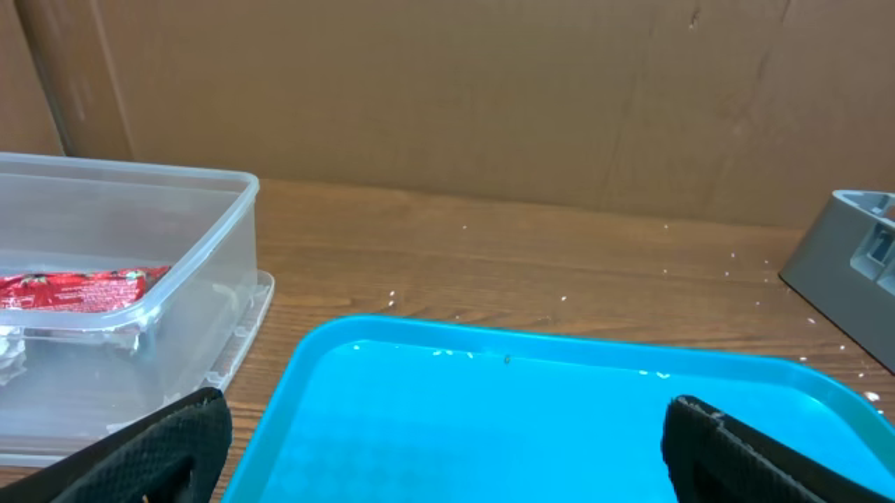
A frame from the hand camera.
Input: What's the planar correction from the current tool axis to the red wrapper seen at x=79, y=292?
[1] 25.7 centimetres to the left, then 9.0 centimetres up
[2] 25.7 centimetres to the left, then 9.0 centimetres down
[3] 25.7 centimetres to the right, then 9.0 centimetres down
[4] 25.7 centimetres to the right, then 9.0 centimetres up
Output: 2
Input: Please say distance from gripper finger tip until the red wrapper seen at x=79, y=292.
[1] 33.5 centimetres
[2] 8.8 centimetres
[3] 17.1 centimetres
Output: 1
